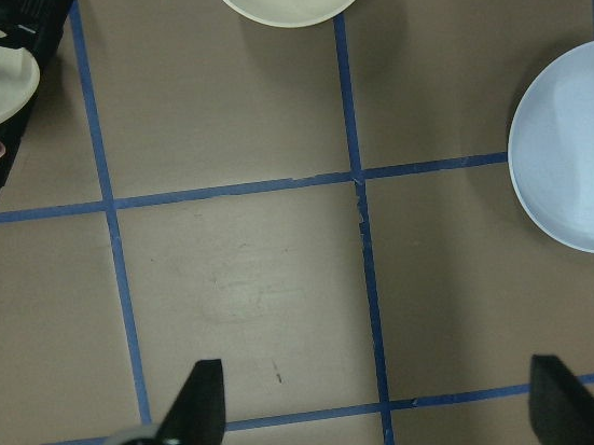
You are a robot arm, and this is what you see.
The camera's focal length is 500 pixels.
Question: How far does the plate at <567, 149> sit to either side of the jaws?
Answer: About 8.3 inches right.

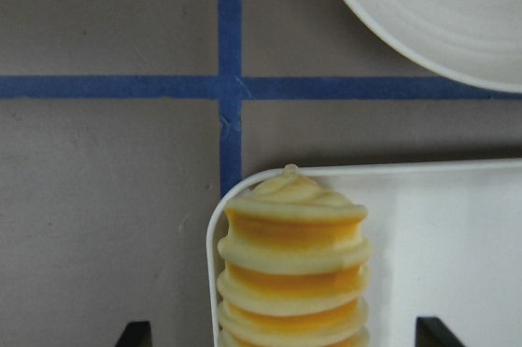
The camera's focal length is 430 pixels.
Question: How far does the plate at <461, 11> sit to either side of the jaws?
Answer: About 3.0 inches right.

